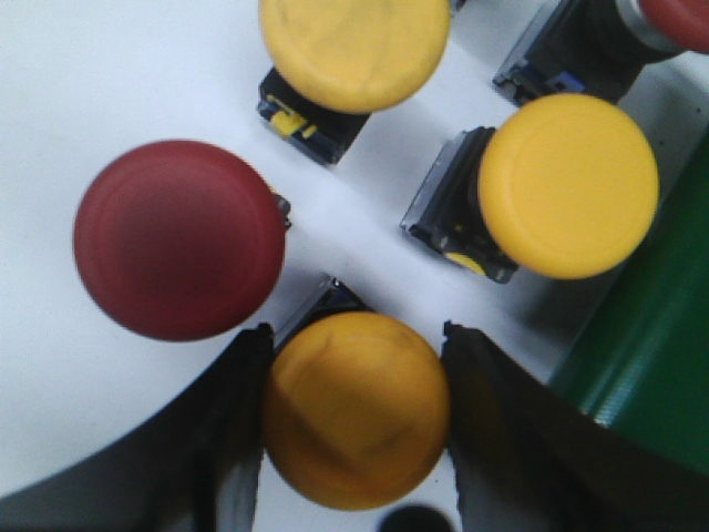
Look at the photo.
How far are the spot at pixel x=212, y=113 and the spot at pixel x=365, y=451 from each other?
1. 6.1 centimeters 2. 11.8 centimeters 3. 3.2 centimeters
2
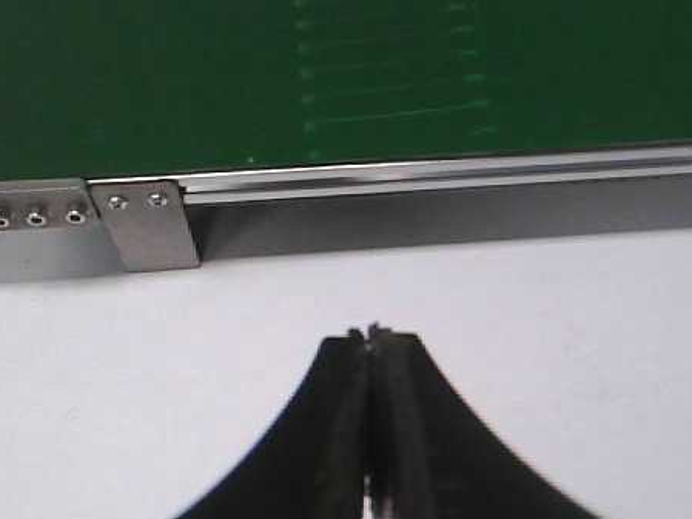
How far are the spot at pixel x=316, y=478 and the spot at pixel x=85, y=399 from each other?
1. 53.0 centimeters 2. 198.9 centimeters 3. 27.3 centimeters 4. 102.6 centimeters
3
